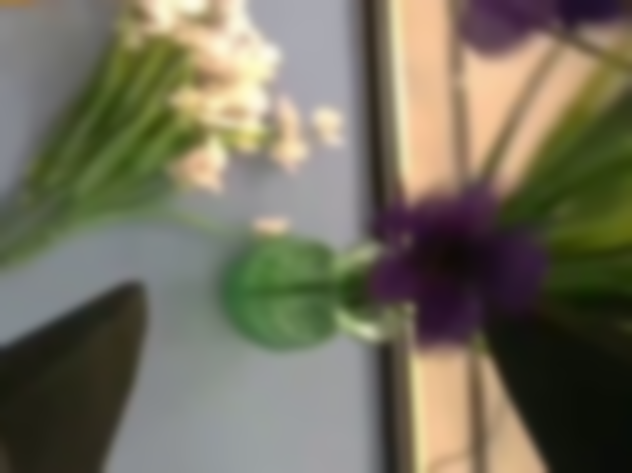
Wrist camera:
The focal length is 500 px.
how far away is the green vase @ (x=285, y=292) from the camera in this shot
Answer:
27.8cm
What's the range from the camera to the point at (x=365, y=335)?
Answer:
24.2cm
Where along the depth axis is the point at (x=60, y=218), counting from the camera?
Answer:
27.7cm
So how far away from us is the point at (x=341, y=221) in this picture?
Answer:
40.4cm
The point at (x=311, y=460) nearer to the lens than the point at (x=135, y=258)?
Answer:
no
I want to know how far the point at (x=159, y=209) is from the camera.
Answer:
32.1cm
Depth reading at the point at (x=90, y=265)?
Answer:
29.5cm
